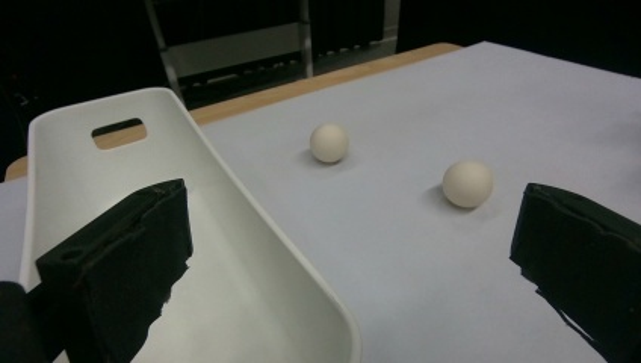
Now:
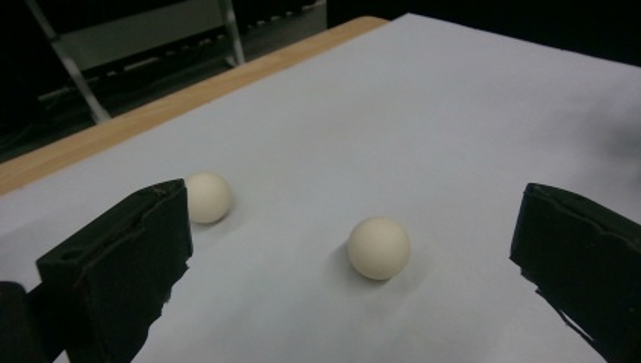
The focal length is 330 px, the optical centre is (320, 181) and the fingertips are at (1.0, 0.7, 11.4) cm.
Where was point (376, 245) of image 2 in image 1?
[467, 177]
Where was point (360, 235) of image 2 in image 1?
[454, 171]
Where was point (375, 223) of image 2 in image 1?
[466, 164]
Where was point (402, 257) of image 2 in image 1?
[488, 189]
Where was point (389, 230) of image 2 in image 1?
[477, 168]
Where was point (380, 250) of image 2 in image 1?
[471, 179]
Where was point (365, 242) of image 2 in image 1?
[458, 176]
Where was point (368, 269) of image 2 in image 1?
[458, 197]
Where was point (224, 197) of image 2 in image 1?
[345, 142]
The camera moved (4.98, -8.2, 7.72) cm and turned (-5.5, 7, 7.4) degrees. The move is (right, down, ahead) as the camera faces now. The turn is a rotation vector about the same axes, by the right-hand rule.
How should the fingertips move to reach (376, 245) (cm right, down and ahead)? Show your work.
Same point in image 1: (467, 177)
Lens distortion: small
With the camera's turn undone = (467, 177) rotated by (5.5, -7, -7.4) degrees = (418, 130)
Shift in y = 130 - 245 = -115 px
Pixels from centre = 130 - 181 = -51 px
Depth = (focal length × move down - pixels from centre × move ahead) / shift = (330 × (-8.2) - (-51) × 7.72) / (-115) = (-2706 - (-393.72)) / (-115) = -2312.28 / (-115) = 20.1 cm
Right of the camera = (x - centre x) × depth / focal length = (376 - 320) × 20.1 / 330 = 3.4 cm
Down from the camera = (y - centre y) × depth / focal length = (245 - 181) × 20.1 / 330 = 3.9 cm
From the fingertips = (right, down, depth) - fingertips = (3.4, 3.9, 20.1) - (1.0, 0.7, 11.4) = (2.4, 3.2, 8.7) cm
Between the fingers? no
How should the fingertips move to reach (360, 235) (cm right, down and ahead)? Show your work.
Same point in image 1: (454, 171)
Lens distortion: small
With the camera's turn undone = (454, 171) rotated by (5.5, -7, -7.4) degrees = (406, 126)
Shift in y = 126 - 235 = -109 px
Pixels from centre = 126 - 181 = -55 px
Depth = (focal length × move down - pixels from centre × move ahead) / shift = (330 × (-8.2) - (-55) × 7.72) / (-109) = (-2706 - (-424.6)) / (-109) = -2281.4 / (-109) = 20.9 cm
Right of the camera = (x - centre x) × depth / focal length = (360 - 320) × 20.9 / 330 = 2.5 cm
Down from the camera = (y - centre y) × depth / focal length = (235 - 181) × 20.9 / 330 = 3.4 cm
From the fingertips = (right, down, depth) - fingertips = (2.5, 3.4, 20.9) - (1.0, 0.7, 11.4) = (1.5, 2.7, 9.5) cm
Between the fingers? no
